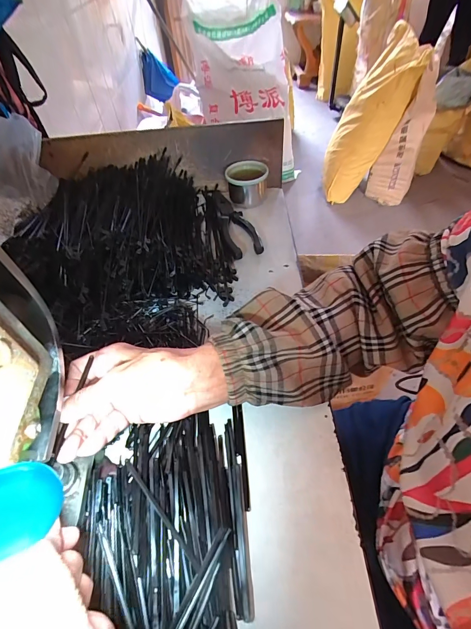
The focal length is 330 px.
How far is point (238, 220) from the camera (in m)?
0.52
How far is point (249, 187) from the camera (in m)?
0.53
